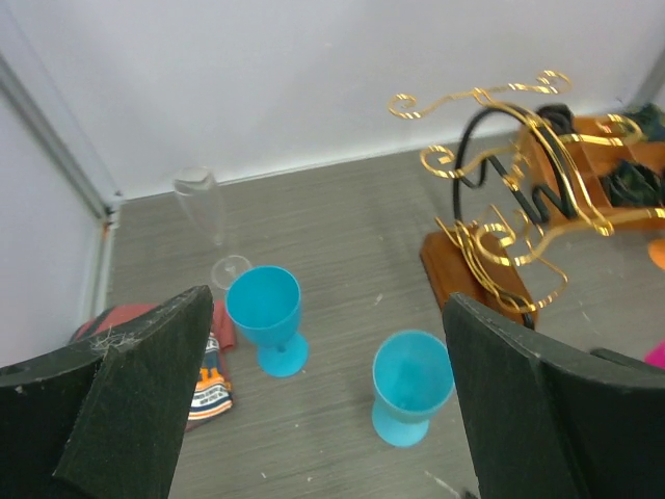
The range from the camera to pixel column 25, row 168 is 23.8 inches.
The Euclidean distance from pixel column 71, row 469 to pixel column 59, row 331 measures 26.1 inches.
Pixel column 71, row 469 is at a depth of 2.8 inches.
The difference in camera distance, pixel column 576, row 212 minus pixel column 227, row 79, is -11.4 inches.
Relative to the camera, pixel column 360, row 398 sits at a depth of 21.5 inches.
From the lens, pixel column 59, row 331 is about 24.2 inches away.
